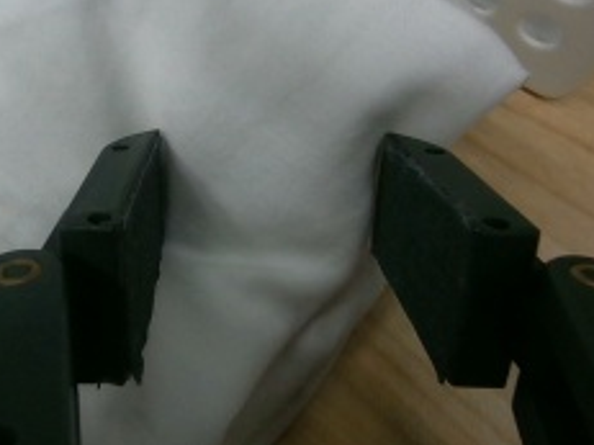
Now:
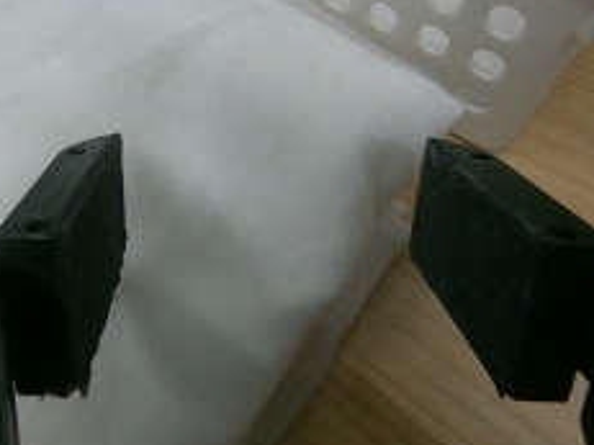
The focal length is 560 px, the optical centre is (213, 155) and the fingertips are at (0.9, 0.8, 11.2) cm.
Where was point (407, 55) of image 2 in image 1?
out of view
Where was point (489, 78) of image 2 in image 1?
[572, 3]
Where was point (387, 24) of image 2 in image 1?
out of view
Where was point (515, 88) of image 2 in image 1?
out of view
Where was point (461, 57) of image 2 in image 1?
out of view
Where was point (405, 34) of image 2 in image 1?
out of view
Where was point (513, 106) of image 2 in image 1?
out of view
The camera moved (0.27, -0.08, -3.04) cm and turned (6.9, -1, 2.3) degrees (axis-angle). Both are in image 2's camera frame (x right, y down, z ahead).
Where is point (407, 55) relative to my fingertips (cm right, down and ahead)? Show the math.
Same point in image 1: out of view, so can't triangulate
Depth ≈ 16.6 cm
Right of the camera = (x - centre x) × depth / focal length = (407 - 213) × 16.6 / 560 = 5.8 cm
Down from the camera = (y - centre y) × depth / focal length = (55 - 155) × 16.6 / 560 = -3.0 cm
Offset = (right, down, depth) - fingertips = (5.8, -3.0, 16.6) - (0.9, 0.8, 11.2) = (4.9, -3.8, 5.4) cm
Would the fingertips close on that exact spot? no
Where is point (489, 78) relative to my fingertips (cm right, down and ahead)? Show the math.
Same point in image 1: (572, 3)
Lens distortion: small
With the camera's turn undone = (572, 3) rotated by (-6.9, 1, -2.3) degrees = (571, 58)
Parallax in x = 571 - 489 = 82 px
Pixels from centre = 571 - 213 = 358 px
Depth = (focal length × move right - pixels from centre × move ahead) / parallax = (560 × 0.27 - 358 × (-3.04)) / 82 = (151.2 - (-1088.32)) / 82 = 1239.52 / 82 = 15.1 cm
Right of the camera = (x - centre x) × depth / focal length = (489 - 213) × 15.1 / 560 = 7.4 cm
Down from the camera = (y - centre y) × depth / focal length = (78 - 155) × 15.1 / 560 = -2.1 cm
Offset = (right, down, depth) - fingertips = (7.4, -2.1, 15.1) - (0.9, 0.8, 11.2) = (6.5, -2.9, 3.9) cm
Would the fingertips close on that exact spot? no
